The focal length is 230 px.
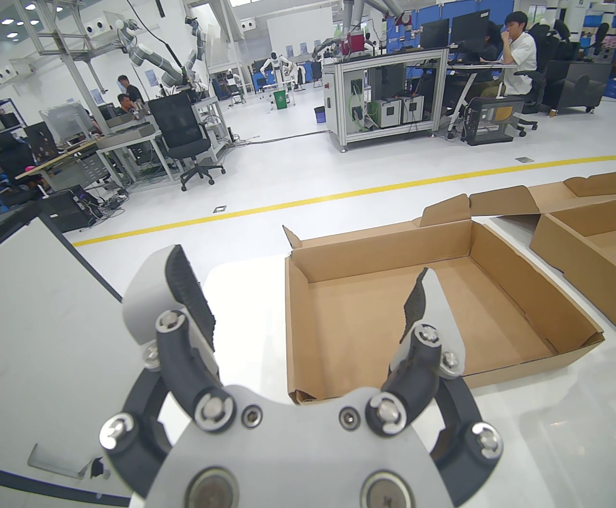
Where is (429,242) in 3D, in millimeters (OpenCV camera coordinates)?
(219, -25, 386)

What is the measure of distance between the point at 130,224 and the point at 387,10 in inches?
150.14

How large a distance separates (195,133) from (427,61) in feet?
9.573

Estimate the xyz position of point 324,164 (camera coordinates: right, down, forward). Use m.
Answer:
(0.294, -1.104, 2.729)

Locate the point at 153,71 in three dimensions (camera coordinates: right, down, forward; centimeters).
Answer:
(-223.0, -281.8, 328.6)

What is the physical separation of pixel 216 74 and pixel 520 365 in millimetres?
7621

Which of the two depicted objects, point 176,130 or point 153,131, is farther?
point 153,131

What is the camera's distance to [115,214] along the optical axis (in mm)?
2788

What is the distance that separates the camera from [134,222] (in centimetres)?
248.7

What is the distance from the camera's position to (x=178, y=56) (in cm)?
348.3

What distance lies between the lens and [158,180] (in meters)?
3.428

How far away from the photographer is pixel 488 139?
247.4 cm

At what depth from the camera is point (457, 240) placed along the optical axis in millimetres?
383

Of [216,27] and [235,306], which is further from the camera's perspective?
[216,27]

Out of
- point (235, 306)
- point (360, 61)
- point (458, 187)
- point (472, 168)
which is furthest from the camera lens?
point (360, 61)

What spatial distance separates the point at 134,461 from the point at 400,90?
12.827 feet

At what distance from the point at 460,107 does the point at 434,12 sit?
1280 millimetres

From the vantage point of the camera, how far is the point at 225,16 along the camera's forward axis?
478.5cm

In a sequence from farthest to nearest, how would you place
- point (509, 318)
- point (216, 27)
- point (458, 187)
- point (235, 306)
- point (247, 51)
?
point (247, 51) > point (216, 27) > point (458, 187) > point (235, 306) > point (509, 318)

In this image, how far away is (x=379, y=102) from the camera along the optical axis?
2642 mm

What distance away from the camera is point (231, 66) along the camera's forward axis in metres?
5.545

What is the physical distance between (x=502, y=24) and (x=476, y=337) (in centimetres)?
387.8

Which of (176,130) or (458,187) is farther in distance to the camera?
(176,130)
